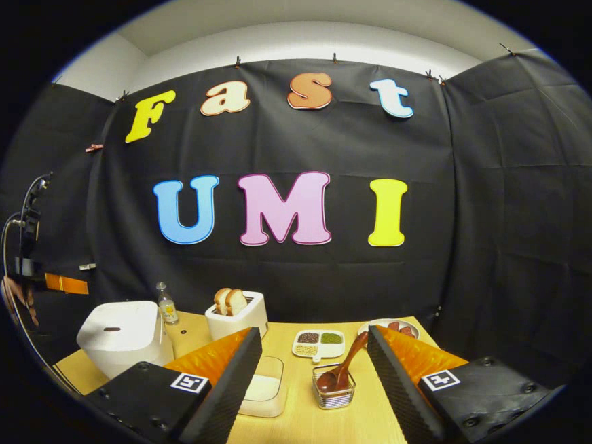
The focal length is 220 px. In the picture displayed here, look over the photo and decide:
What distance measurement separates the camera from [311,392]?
1.135ft

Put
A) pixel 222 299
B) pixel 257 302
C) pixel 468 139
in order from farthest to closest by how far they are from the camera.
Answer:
1. pixel 468 139
2. pixel 257 302
3. pixel 222 299

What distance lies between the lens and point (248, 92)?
786 mm

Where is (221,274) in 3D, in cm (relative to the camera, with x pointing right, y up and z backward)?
(-30.6, -23.8, -82.3)

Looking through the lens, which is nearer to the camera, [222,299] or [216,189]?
[222,299]

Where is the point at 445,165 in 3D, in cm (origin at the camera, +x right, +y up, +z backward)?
(68.3, 31.4, -80.3)

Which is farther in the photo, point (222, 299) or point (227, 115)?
point (227, 115)

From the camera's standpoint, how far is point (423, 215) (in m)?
0.809

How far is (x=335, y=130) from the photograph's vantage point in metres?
0.805

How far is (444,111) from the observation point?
79.5 centimetres

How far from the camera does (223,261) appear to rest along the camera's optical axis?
2.693 ft

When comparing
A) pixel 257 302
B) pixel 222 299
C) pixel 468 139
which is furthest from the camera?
pixel 468 139

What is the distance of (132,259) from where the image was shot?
2.526 feet

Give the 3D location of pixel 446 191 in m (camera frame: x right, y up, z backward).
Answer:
(0.677, 0.168, -0.805)

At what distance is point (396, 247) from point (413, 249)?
0.085 m

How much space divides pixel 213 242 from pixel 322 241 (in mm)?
432

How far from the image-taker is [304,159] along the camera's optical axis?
0.808 meters

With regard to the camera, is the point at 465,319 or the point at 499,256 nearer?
the point at 499,256

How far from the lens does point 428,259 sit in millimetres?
815

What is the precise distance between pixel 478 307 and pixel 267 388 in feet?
2.842

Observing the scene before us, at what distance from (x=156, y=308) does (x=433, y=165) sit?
1199 millimetres

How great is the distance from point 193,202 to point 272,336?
2.099 feet

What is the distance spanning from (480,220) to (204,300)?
124.7 centimetres
